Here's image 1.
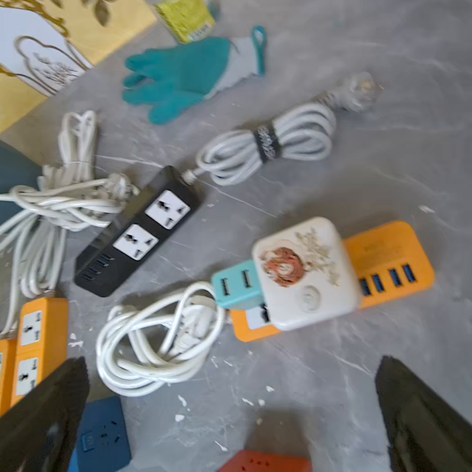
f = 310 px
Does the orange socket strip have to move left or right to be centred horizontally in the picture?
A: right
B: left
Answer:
B
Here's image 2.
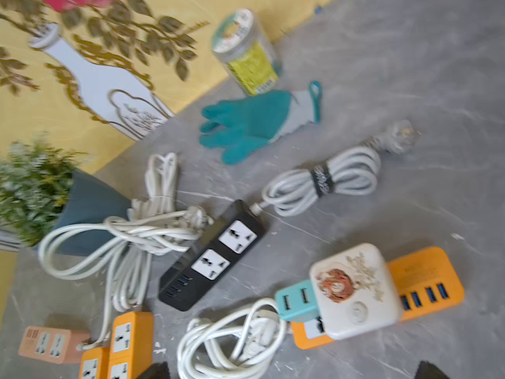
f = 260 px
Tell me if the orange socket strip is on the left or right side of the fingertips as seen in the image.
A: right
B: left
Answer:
A
